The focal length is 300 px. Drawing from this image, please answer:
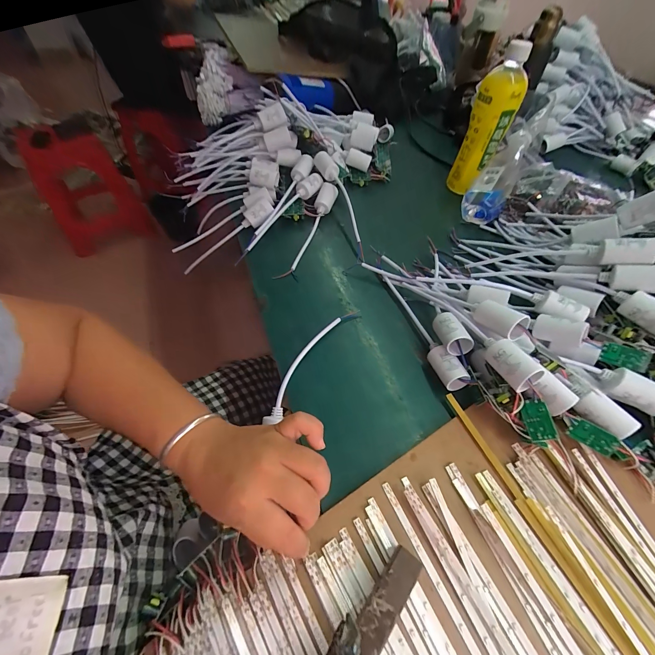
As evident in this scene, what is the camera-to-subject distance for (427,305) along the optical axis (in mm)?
401

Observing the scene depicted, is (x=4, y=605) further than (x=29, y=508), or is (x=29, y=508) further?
(x=29, y=508)

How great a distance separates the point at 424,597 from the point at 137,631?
0.222 meters

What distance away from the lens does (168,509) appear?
12.62 inches

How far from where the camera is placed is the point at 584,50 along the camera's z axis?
0.578 metres

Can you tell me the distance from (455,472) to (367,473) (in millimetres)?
80

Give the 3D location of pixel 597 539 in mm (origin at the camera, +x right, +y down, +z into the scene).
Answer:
(219, 172, 245)

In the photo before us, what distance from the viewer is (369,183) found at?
580mm

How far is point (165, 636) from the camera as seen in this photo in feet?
0.704

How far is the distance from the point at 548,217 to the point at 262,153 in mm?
486

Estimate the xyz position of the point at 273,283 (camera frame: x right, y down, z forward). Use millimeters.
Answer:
(-75, -61, 422)

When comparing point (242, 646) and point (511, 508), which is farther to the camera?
point (511, 508)

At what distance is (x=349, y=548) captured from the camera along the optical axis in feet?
0.792

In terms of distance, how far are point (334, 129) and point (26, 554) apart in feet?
2.478

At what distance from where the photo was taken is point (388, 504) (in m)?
0.260

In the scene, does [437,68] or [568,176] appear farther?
[437,68]

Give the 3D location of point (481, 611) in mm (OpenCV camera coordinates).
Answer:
(111, 204, 217)

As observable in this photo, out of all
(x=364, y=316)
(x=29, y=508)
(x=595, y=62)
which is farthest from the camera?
(x=595, y=62)

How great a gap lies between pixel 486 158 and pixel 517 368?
410 mm

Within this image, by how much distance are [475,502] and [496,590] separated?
0.057m

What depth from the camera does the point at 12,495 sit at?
0.167 metres

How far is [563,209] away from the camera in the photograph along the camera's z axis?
1.534 ft

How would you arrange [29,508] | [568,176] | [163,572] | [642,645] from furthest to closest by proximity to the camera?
1. [568,176]
2. [163,572]
3. [642,645]
4. [29,508]
